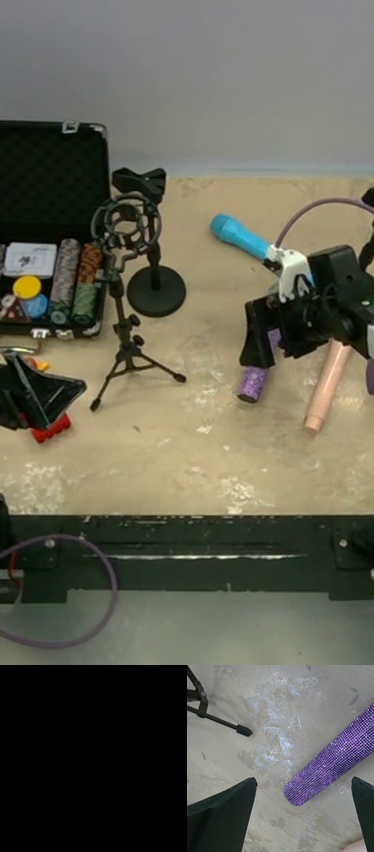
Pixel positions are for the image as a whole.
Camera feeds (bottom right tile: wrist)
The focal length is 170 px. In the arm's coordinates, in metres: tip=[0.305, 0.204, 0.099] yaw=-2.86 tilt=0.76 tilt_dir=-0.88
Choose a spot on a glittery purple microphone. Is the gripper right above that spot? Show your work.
Glittery purple microphone: pixel (366, 739)
Spot straight below the gripper: (318, 777)
Offset right in the image ~ 0.051 m
Offset up in the image ~ 0.044 m
Image right, in the arm's axes = (cos(yaw), sin(yaw)) = (cos(-2.86), sin(-2.86)) = (-0.961, -0.278)
Image up, in the arm's axes = (-sin(yaw), cos(yaw)) = (0.278, -0.961)
Move = offset right * image right + offset up * image up = 0.051 * (-0.961, -0.278) + 0.044 * (0.278, -0.961) = (-0.037, -0.056) m
Goal = tip + move = (0.305, 0.204) + (-0.037, -0.056) = (0.268, 0.148) m
Distance to move = sqrt((-0.037)**2 + (-0.056)**2) = 0.067 m
Lined up (within 0.02 m)? 0.067 >= 0.02, so no
